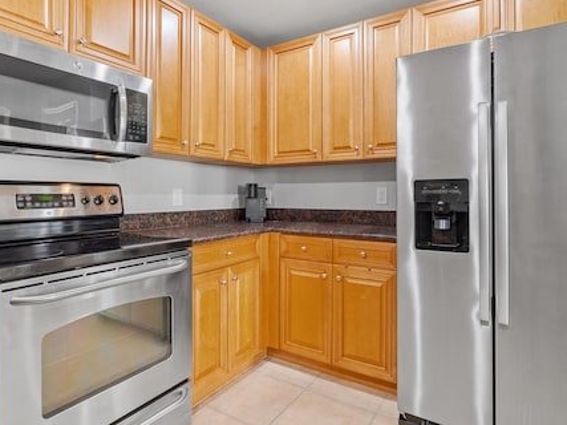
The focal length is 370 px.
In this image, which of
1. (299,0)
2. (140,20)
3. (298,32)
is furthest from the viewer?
(298,32)

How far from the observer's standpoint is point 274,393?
222 cm

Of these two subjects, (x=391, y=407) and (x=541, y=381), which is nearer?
(x=541, y=381)

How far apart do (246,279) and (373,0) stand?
199 centimetres

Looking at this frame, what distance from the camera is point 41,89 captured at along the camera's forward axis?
1564mm

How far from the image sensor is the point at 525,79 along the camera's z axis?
1.49 m

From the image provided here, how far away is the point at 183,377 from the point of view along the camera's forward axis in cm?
186

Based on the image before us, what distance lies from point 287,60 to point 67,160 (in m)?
1.66

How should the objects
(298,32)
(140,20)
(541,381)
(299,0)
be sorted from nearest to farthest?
1. (541,381)
2. (140,20)
3. (299,0)
4. (298,32)

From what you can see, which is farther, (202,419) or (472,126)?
(202,419)

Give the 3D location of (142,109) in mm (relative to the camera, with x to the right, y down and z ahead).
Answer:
(-736, -545, 1928)

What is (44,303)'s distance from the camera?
129 cm

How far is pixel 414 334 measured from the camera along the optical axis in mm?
1826

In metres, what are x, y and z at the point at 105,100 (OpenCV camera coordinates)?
(-0.86, -0.55, 1.79)

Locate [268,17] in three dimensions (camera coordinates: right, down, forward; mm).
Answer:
(-104, -1419, 2606)

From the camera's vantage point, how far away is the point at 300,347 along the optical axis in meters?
2.46

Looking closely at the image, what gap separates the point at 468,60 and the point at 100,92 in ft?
5.63

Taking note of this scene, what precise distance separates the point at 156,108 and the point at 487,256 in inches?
72.7

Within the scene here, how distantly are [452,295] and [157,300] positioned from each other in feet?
4.42

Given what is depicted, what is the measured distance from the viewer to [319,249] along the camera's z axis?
2342 millimetres

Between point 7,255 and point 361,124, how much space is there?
6.62ft

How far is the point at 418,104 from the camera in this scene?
1739 millimetres
